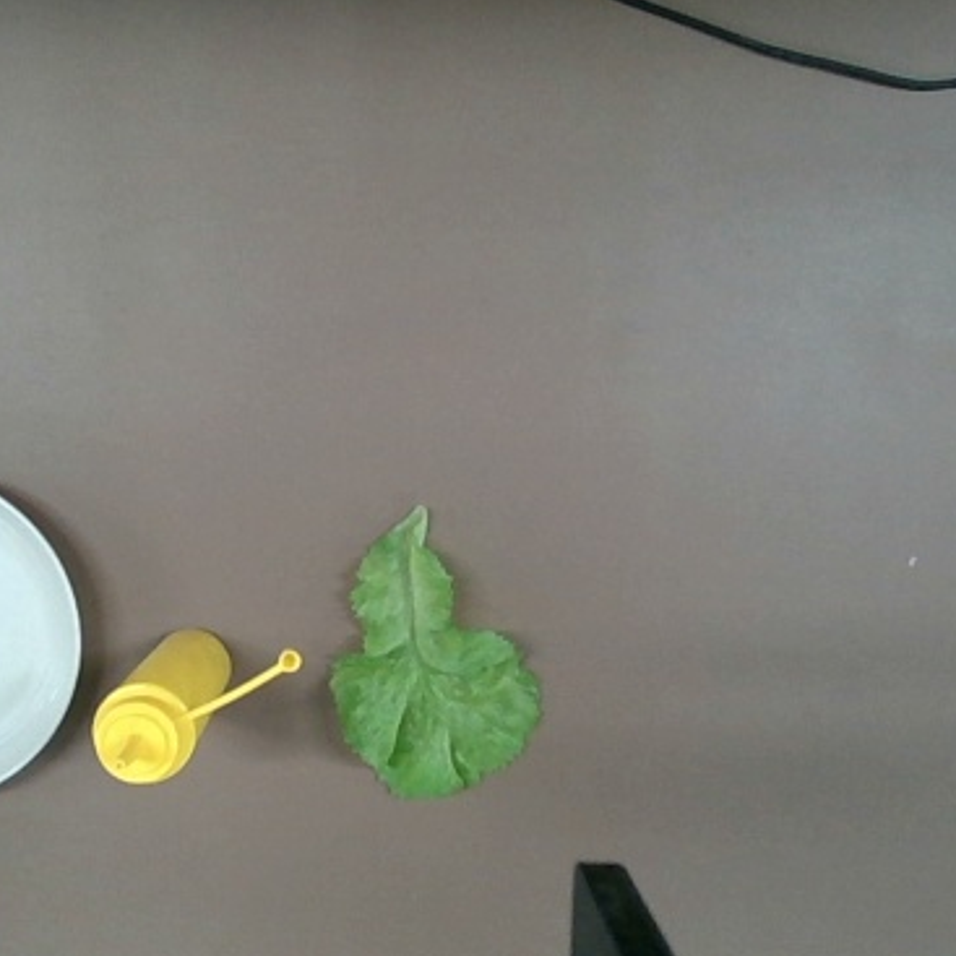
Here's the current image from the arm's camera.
Measured against the claw, the leaf at 441,699 lies right.
The forward offset of the leaf at 441,699 from the gripper's fingertips along the approach axis is forty-two centimetres.
